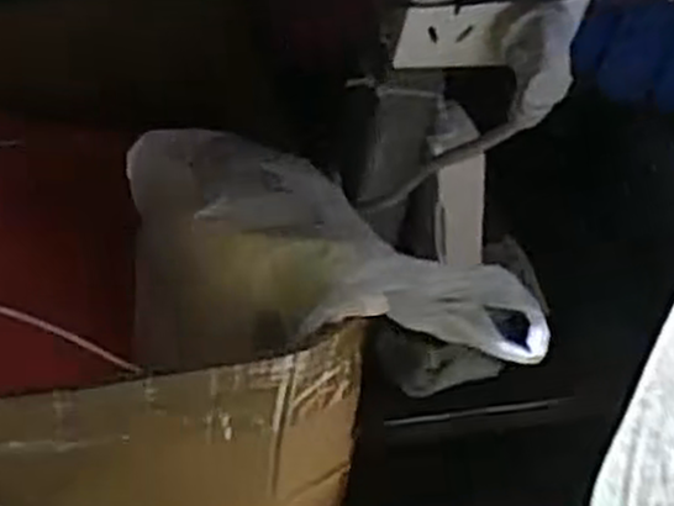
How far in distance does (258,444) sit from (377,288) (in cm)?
11.9

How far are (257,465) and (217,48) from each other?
243mm

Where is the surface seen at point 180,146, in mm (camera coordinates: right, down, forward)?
(-88, -60, 533)

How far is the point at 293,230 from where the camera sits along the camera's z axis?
0.508 meters

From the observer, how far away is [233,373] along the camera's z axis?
47.4cm

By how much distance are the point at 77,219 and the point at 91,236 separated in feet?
0.054

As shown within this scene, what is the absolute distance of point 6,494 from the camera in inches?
19.06

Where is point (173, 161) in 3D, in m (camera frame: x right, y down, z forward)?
(-0.091, -0.051, 0.525)

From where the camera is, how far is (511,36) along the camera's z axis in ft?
1.416

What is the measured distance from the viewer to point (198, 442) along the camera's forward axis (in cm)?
51.1

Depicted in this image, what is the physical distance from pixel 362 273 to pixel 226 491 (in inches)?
6.35

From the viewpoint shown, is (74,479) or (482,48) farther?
(74,479)

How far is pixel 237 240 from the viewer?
0.500 metres

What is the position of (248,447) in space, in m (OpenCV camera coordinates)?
(-0.049, 0.105, 0.532)

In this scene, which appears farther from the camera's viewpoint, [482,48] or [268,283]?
[268,283]

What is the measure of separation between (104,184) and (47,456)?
21.8 cm

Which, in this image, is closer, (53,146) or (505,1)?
(505,1)

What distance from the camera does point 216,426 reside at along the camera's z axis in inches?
20.02

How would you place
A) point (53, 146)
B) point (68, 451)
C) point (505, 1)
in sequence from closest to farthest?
point (505, 1) → point (68, 451) → point (53, 146)

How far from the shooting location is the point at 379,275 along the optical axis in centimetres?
48.4

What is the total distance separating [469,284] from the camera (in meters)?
0.484

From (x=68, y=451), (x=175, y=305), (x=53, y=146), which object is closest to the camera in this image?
(x=68, y=451)

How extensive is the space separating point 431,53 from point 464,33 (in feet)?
0.056
